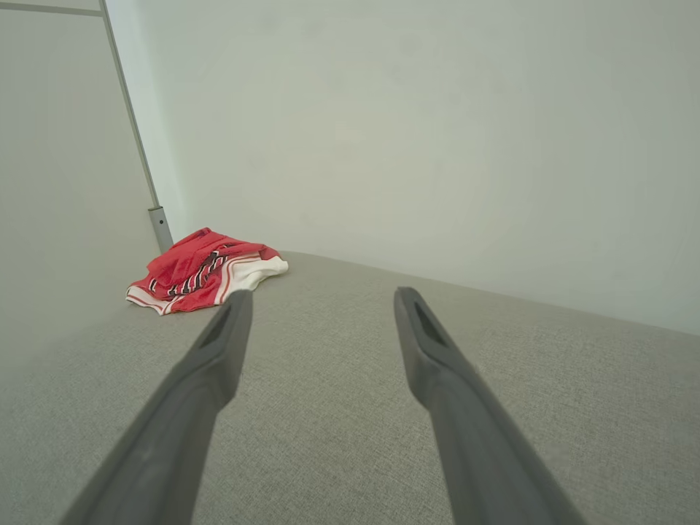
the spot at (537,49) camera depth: 48.4 centimeters.
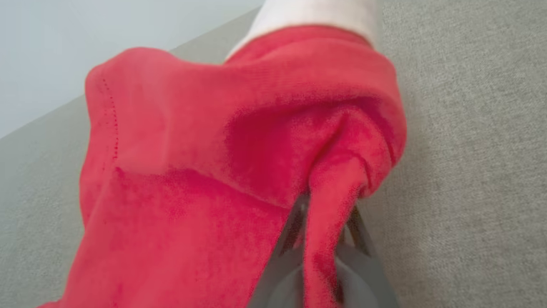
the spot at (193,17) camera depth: 54.6 centimeters.
